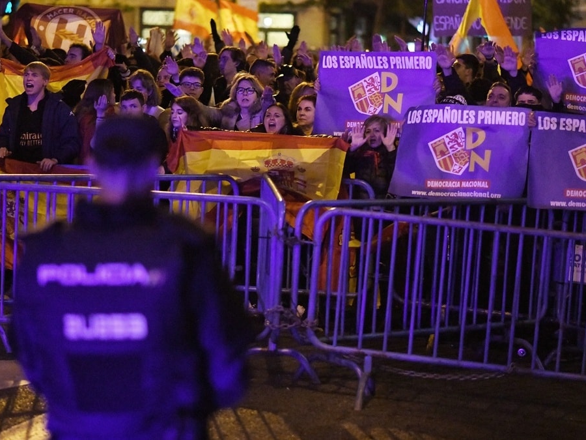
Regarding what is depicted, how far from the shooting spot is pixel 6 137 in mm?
9004

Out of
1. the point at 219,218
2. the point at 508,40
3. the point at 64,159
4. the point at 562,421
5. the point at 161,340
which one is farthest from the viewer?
the point at 508,40

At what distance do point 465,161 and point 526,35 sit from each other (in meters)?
5.51

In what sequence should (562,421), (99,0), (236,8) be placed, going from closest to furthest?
(562,421) < (236,8) < (99,0)

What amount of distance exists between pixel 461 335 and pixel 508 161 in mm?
1790

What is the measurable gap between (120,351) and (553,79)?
22.8 feet

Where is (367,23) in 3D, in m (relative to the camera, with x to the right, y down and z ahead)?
(2.58, -6.80, 34.00)

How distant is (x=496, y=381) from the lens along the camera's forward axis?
23.3 feet

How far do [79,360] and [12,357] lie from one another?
4554mm

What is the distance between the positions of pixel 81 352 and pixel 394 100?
6511 mm

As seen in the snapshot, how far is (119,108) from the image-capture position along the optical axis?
9.17 metres

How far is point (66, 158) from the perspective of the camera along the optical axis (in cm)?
893

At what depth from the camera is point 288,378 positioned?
681 centimetres

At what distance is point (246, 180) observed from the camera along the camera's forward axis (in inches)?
316

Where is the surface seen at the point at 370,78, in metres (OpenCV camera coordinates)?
(0.71, -1.29, 9.01)

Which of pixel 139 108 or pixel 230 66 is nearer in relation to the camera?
pixel 139 108

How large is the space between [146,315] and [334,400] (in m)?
3.75

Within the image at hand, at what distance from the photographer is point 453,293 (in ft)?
24.4

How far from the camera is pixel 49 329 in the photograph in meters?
2.86

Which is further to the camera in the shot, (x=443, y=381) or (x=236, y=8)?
(x=236, y=8)

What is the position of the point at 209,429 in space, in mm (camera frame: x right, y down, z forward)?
(-478, 1205, 5683)

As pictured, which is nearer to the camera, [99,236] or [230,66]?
[99,236]

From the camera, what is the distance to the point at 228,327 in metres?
2.90
